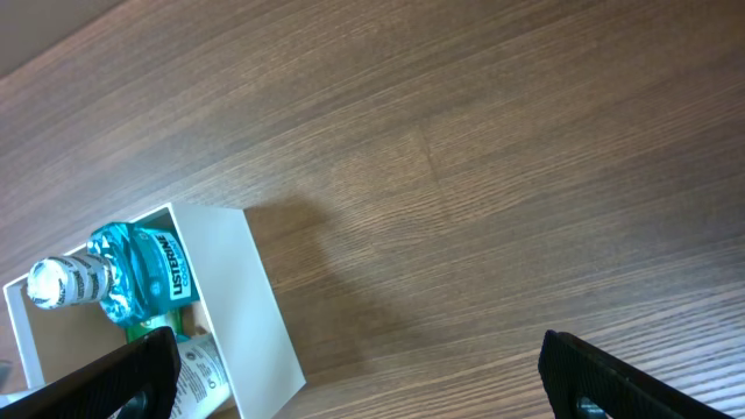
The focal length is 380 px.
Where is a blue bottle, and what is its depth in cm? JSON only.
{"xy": [130, 275], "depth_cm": 26.0}
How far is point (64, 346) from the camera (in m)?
0.348
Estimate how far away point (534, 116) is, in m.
0.330
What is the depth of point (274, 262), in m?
0.378
